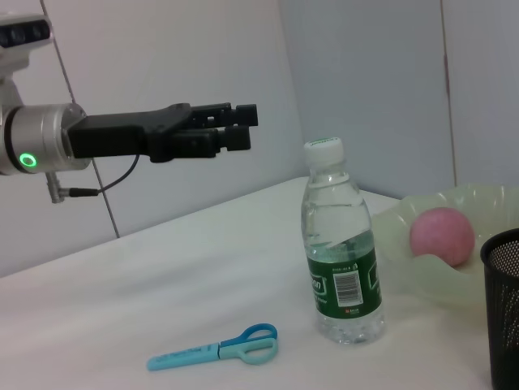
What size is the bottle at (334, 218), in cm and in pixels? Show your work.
Physical size ≈ 18.0 cm
Edge pixels: (321, 139), (356, 343)
Size in pixels = √((356 − 321)² + (343 − 139)²) = 207 px
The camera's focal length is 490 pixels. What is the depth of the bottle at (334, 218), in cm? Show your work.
Distance = focal length × physical size / size in pixels = 490 × 18.0 / 207 = 42.6 cm
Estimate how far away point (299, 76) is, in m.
0.913
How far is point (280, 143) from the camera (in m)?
0.960
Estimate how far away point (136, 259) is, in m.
0.729
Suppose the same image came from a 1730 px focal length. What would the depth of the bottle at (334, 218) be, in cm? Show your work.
Distance = focal length × physical size / size in pixels = 1730 × 18.0 / 207 = 150.4 cm
